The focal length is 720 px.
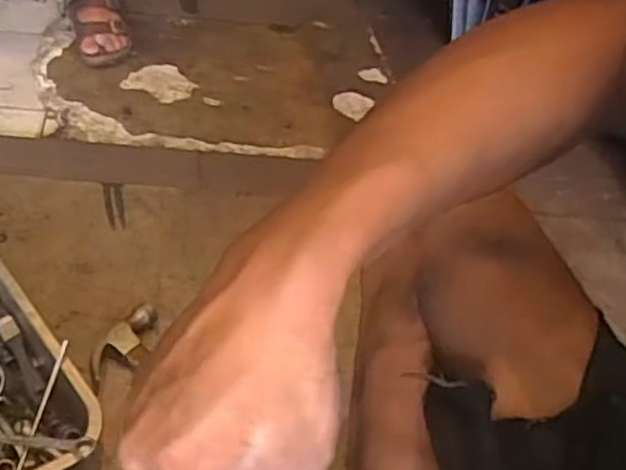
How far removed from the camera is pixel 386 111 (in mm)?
314

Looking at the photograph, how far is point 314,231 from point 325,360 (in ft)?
0.151

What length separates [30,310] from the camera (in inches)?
30.71

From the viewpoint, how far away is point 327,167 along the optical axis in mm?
291

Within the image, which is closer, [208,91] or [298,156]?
[298,156]

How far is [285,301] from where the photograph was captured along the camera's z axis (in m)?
0.245

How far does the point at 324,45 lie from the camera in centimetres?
168.1

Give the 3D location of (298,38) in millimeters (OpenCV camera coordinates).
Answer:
(-42, -449, 1694)

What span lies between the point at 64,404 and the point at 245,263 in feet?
1.836

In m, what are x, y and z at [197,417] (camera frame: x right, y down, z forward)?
(-0.040, 0.063, 0.241)

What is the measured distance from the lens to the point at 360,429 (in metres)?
0.549

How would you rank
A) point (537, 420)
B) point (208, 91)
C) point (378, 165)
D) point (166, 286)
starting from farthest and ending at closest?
point (208, 91)
point (166, 286)
point (537, 420)
point (378, 165)

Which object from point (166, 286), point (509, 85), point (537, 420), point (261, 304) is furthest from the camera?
point (166, 286)

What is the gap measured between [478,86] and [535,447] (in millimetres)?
247

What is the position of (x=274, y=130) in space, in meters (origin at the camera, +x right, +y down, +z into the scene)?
(-0.077, -0.192, 1.342)

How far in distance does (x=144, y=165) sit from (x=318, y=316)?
1.088 metres

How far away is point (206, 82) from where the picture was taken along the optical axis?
1.496 m

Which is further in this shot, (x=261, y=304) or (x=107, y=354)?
(x=107, y=354)

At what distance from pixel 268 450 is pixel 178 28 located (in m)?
1.565

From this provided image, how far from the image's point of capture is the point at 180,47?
64.85 inches

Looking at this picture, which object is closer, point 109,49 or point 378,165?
point 378,165

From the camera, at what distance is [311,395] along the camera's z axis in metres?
0.250

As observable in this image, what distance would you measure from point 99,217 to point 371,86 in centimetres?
75.2
